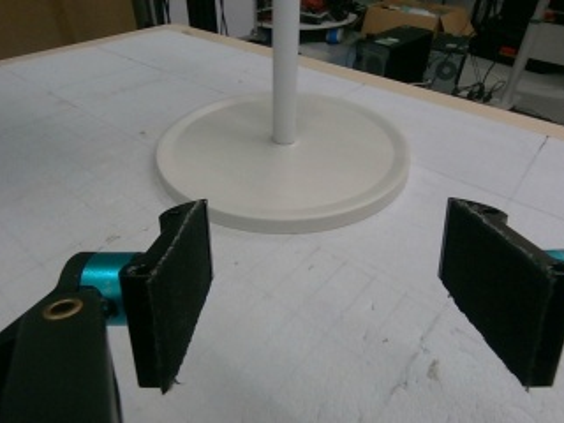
**What's the camera depth reading for the surface at (x=455, y=78)? Use a full sentence.**
Measured from the camera, the surface at (x=455, y=78) is 1.679 metres away.

**What's the camera depth reading for the surface at (x=277, y=371)? Use a full sentence.**
Measured from the camera, the surface at (x=277, y=371) is 0.177 metres away.

**What's the camera depth reading for the surface at (x=471, y=263)? Use a full sentence.**
Measured from the camera, the surface at (x=471, y=263) is 0.090 metres away.

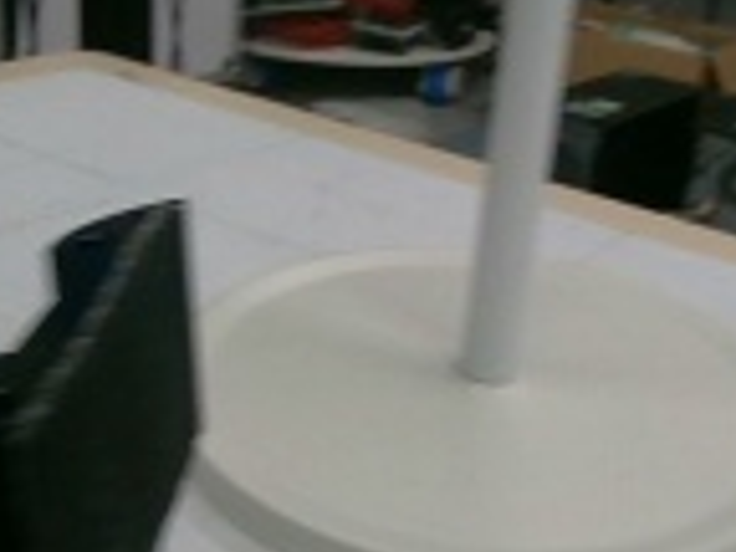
**What's the camera depth reading for the surface at (x=242, y=483)? Use a full sentence.**
Measured from the camera, the surface at (x=242, y=483) is 0.308 metres away.

**What's the camera depth reading for the surface at (x=682, y=140)? Use a full sentence.**
Measured from the camera, the surface at (x=682, y=140) is 1.979 metres away.

**What's the camera depth reading for the surface at (x=646, y=17)? Use a full sentence.**
Measured from the camera, the surface at (x=646, y=17) is 3.135 metres away.

